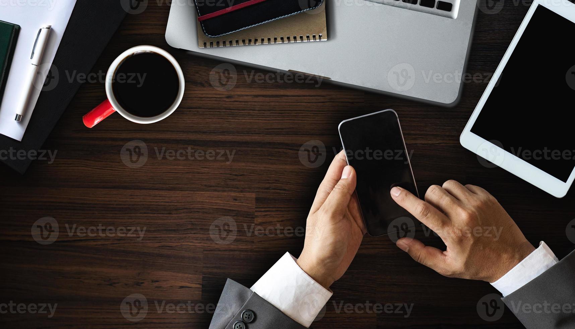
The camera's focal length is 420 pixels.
What depth does the camera see the white coffee mug at?
[A] 250 millimeters [B] 444 millimeters
B
How far off is the point at [163, 160] from whoever took this picture?
[A] 243 millimeters [B] 995 millimeters [C] 492 millimeters
C
What is the depth value of the silver pen?
[A] 462 millimeters [B] 300 millimeters
A
Let me know the depth of the smartphone.
[A] 3800 millimeters [B] 1914 millimeters [C] 485 millimeters [D] 964 millimeters
C
what depth is the point at [86, 237] at
[A] 491 millimeters [B] 162 millimeters [C] 282 millimeters [D] 93 millimeters
A
distance from camera to the point at [120, 232]?
[A] 4734 millimeters [B] 492 millimeters [C] 2225 millimeters [D] 1046 millimeters
B
